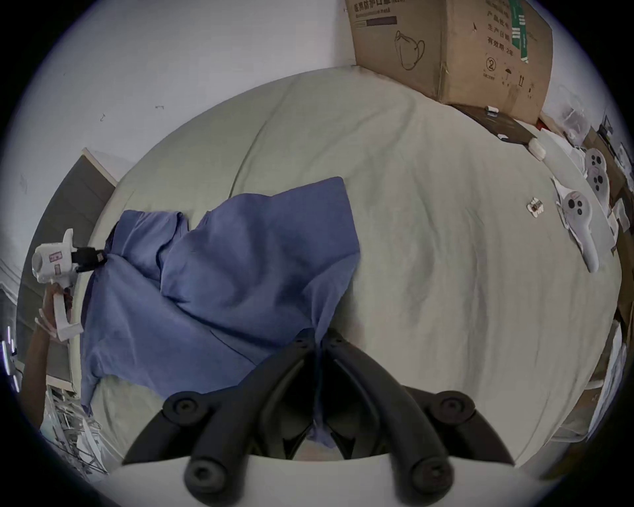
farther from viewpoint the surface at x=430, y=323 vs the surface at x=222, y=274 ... surface at x=222, y=274
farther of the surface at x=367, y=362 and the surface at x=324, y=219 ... surface at x=324, y=219
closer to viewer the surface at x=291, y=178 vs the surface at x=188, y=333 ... surface at x=188, y=333
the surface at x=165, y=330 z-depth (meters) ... 0.148
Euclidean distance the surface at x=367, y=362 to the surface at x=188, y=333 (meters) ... 0.165
